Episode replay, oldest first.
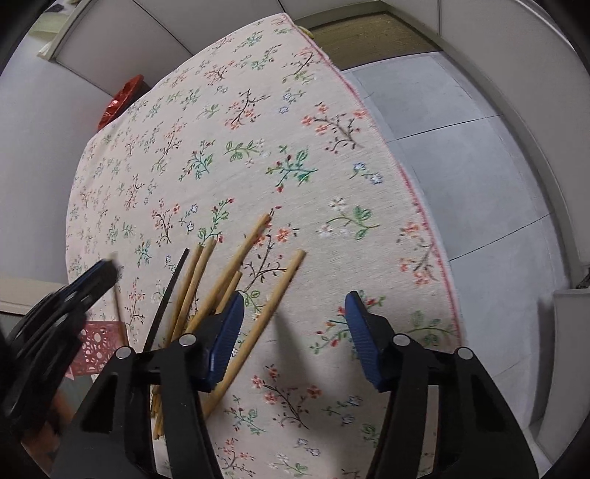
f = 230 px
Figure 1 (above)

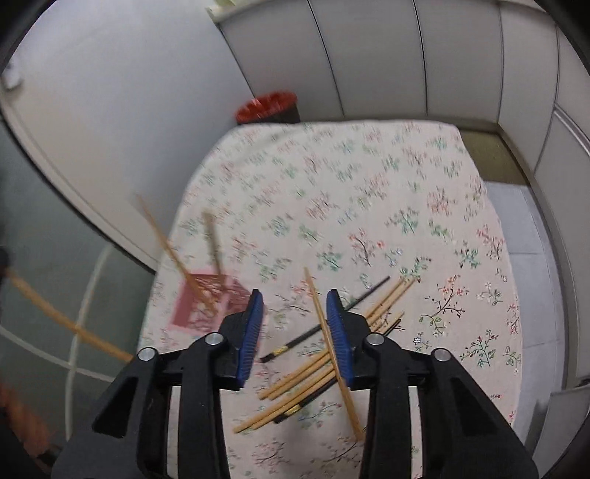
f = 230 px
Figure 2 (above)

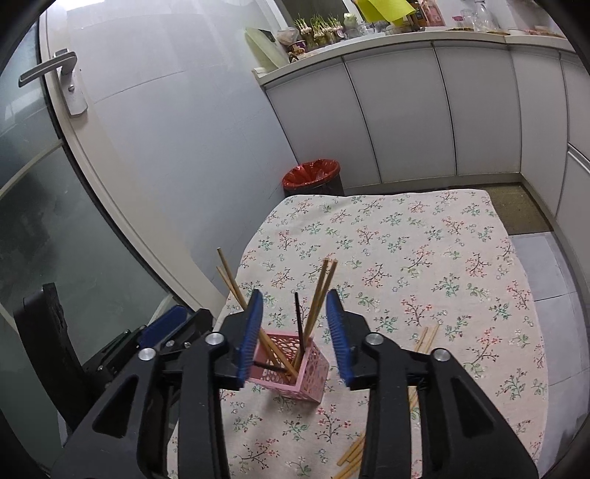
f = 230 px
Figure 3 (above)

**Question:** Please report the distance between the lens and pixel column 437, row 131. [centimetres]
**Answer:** ~75.8 centimeters.

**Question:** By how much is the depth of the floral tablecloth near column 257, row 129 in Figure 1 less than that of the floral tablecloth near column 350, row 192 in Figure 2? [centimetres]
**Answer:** 17.3 centimeters.

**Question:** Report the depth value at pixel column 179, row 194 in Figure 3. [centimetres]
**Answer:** ~54.2 centimeters.

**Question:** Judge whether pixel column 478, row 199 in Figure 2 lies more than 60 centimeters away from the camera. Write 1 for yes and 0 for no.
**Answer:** 0

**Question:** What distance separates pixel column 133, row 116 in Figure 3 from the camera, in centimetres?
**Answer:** ~39.5 centimeters.

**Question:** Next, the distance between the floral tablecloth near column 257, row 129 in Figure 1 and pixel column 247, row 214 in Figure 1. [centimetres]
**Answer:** ~8.3 centimeters.

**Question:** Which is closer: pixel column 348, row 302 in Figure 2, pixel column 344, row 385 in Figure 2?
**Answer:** Pixel column 344, row 385 in Figure 2.

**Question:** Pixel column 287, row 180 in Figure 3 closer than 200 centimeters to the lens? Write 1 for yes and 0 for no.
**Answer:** 1

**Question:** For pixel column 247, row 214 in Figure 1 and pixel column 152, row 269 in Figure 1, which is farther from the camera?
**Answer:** Pixel column 152, row 269 in Figure 1.

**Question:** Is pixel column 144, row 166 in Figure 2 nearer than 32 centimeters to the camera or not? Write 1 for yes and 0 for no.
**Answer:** 0

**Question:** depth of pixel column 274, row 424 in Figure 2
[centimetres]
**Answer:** ~20.6 centimeters.

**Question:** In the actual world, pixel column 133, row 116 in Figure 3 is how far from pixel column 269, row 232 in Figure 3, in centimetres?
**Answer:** ~48.5 centimeters.

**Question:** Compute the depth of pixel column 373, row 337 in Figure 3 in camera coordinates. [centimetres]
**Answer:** ~8.0 centimeters.

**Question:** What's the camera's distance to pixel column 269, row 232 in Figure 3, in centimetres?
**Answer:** ~59.1 centimeters.

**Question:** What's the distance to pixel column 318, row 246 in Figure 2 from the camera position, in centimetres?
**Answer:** ~32.9 centimeters.

